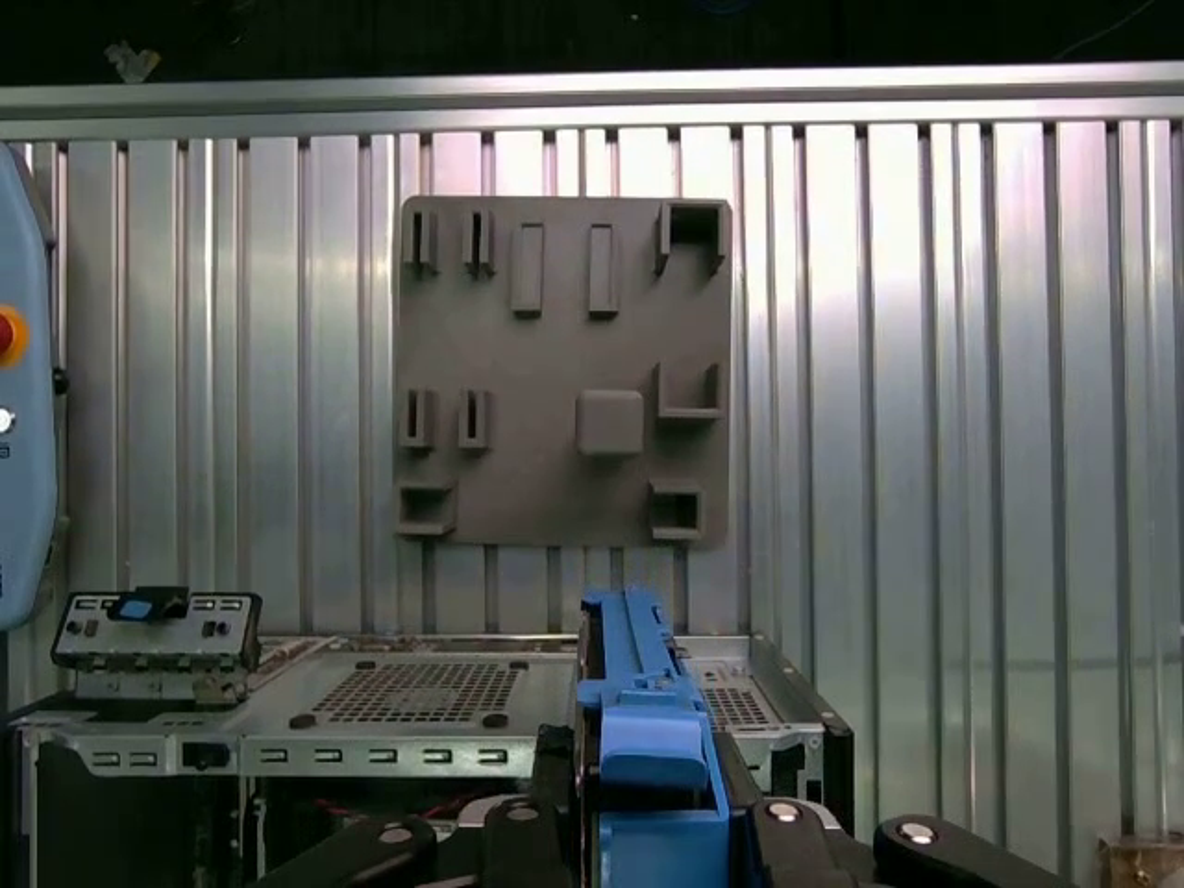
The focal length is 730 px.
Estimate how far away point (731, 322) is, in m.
0.454
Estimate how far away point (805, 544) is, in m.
0.460
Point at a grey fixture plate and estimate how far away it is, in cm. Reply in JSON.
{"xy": [565, 350], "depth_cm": 45.2}
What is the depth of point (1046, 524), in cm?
45.9
